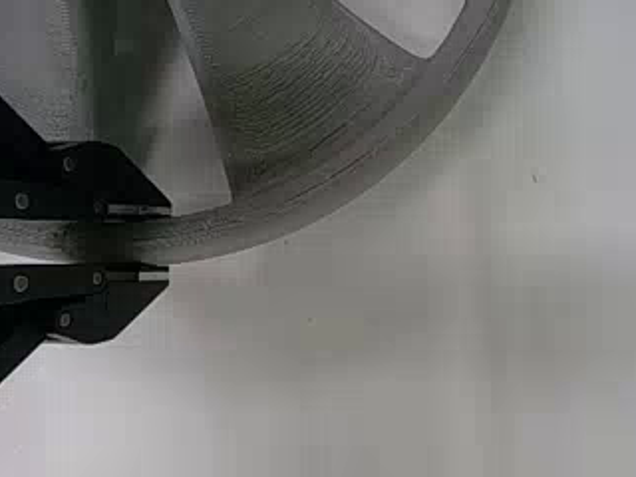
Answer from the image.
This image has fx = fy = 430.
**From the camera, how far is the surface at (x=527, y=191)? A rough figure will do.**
Looks like 0.19 m.

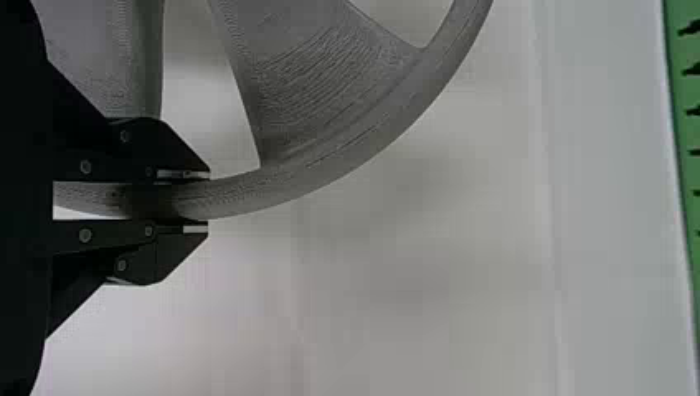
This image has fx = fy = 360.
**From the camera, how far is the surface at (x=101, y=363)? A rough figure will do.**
Looks like 0.29 m.

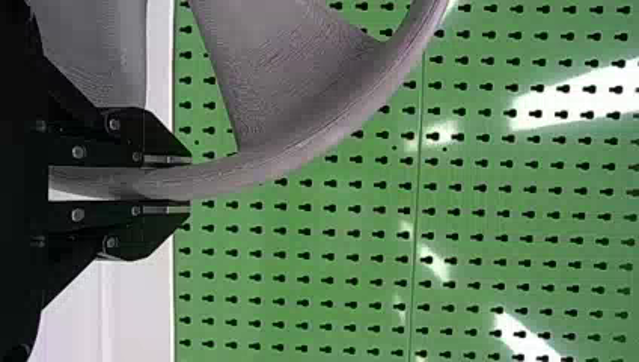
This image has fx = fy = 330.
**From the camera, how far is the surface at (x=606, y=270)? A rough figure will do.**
Looks like 0.65 m.

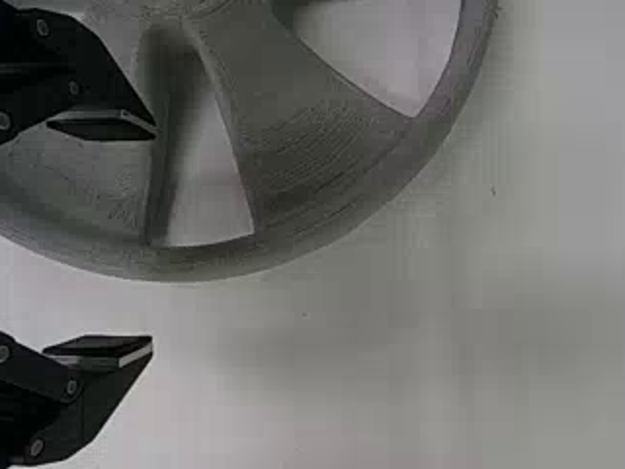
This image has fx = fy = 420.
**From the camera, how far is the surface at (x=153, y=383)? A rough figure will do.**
Looks like 0.23 m.

